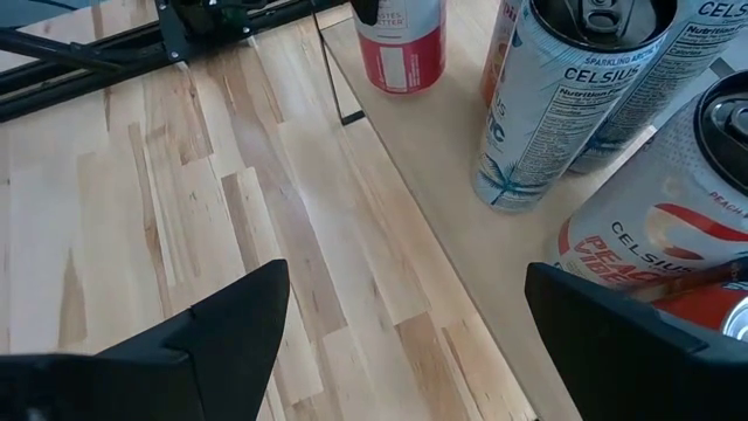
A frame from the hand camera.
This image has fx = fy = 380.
what in-plane offset gets the end effector aligned with the silver can at (577, 57) in the wrist cam view
In cm, please. A rough figure will do. Answer in JSON. Positive means right and down. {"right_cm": 6, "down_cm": -6}
lateral delta fingertips to the white can at (658, 227)
In cm, please. A rough figure will do. Answer in JSON. Positive means right. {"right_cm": 10}
What forward advance puts the fingertips level with the red can at (403, 41), in cm? A rough figure will do. Answer in JSON. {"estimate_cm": 19}
After a 10 cm push forward along its pointing axis, is the end effector still shy of the silver can at (577, 57)? Answer in JSON. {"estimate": false}
Compute the up-down displacement of the red can at (403, 41) from the gripper's pointing axis in the gripper frame. In cm, please. A rough figure will do. Answer in JSON. Use signs: + is down. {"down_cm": -7}
